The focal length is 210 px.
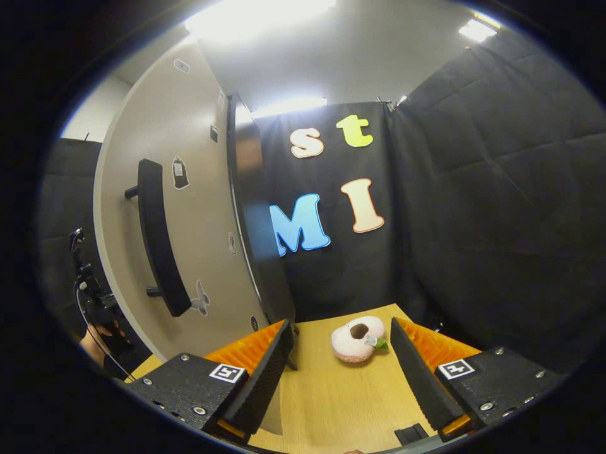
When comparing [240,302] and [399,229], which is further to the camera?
[399,229]

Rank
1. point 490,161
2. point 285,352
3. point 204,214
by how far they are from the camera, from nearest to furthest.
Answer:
point 285,352 → point 204,214 → point 490,161

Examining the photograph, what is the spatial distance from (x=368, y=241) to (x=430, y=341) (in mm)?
873

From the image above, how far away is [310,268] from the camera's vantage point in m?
0.952

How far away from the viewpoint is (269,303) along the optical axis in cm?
44.9

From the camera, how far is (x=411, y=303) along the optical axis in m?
0.865

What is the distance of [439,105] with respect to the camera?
23.10 inches

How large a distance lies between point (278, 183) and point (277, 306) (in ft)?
2.343

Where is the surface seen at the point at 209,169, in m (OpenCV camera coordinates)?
(-0.181, -0.121, 0.338)

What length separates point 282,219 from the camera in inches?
39.14

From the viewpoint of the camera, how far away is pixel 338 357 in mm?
486

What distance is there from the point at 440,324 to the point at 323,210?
90.9 centimetres

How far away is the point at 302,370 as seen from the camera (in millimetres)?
494

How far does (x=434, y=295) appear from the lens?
72.9 centimetres

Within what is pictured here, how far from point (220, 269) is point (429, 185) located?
2.854 ft

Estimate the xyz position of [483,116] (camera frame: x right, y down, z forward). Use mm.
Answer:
(610, -468, 386)

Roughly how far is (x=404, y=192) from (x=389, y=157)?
246 millimetres

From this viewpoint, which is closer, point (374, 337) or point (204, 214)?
point (204, 214)

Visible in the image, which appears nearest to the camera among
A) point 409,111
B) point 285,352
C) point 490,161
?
point 285,352

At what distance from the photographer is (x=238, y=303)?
1.135 ft

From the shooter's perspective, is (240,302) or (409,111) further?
(409,111)

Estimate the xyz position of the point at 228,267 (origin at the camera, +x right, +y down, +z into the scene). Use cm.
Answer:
(-14.2, 8.2, 35.3)

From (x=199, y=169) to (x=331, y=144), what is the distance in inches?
35.25
